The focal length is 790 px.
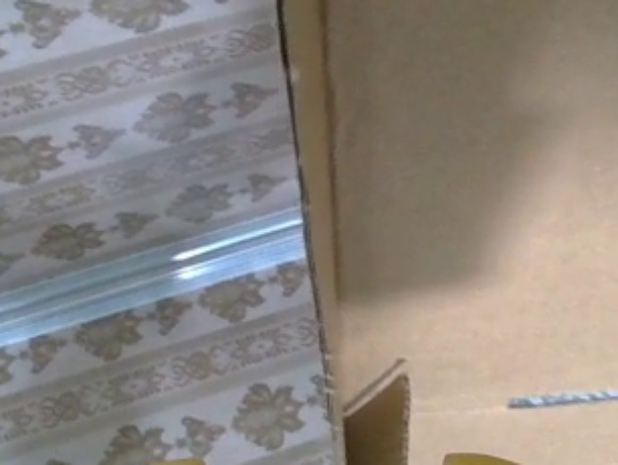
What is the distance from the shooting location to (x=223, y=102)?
0.679 meters

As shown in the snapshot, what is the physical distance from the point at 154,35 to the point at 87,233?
0.267 m

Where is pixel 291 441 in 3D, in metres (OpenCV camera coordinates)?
(-0.017, 0.203, 0.779)

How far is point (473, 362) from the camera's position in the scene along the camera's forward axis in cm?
20.1

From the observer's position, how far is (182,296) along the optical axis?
855 millimetres

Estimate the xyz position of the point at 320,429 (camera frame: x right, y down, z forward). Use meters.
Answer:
(0.011, 0.193, 0.783)

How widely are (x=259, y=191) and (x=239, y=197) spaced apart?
0.022 metres

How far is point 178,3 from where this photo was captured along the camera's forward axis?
569 mm

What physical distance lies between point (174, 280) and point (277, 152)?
18.8 centimetres

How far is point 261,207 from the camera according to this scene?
2.779 feet

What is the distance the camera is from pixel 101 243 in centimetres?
80.7

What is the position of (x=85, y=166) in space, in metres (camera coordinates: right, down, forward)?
(-0.196, -0.058, 0.695)

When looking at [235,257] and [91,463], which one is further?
[235,257]

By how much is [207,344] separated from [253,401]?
0.257 ft

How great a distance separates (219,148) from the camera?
735 millimetres

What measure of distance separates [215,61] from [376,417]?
0.482m

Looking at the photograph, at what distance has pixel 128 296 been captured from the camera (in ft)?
2.762

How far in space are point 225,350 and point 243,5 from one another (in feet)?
1.241

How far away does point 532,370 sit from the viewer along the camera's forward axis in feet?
0.681
